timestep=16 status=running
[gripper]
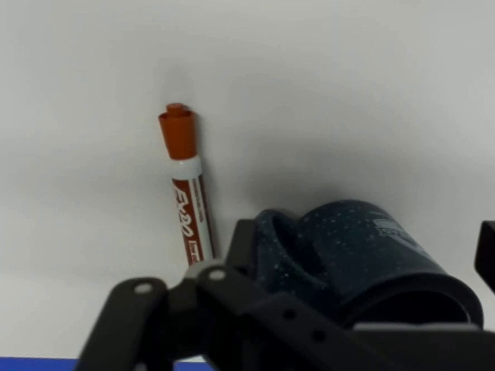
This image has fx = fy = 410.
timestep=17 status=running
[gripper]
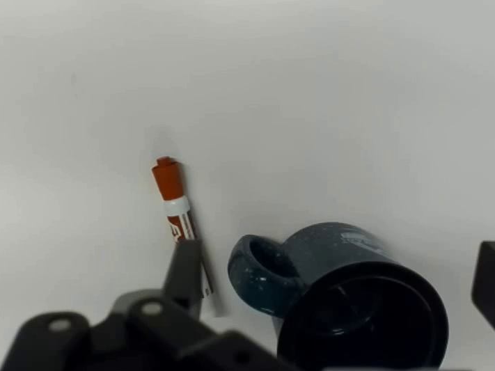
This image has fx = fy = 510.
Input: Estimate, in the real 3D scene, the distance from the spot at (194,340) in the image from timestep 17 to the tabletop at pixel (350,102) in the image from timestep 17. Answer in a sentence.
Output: That's roughly 27.0 cm.
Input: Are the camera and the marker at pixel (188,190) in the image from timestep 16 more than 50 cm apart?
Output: No.
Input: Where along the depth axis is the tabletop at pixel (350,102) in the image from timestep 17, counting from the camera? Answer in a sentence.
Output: I'd say 34.2 cm.
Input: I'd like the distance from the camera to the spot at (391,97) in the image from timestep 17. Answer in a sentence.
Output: Its depth is about 34.4 cm.
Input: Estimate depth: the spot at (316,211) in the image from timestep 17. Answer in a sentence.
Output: Its depth is about 36.0 cm.
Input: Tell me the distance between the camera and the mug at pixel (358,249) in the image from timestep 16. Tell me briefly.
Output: Roughly 19.4 cm.
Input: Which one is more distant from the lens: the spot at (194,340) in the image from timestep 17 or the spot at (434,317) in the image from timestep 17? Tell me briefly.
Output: Probably the spot at (434,317) in the image from timestep 17.
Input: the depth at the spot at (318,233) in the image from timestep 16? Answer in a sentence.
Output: The depth is 22.3 cm.
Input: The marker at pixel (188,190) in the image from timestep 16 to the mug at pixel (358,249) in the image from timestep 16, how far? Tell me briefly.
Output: Around 9.1 cm.
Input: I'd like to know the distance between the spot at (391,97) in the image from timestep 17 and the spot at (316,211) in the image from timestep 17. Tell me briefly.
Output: Around 9.2 cm, point to point.
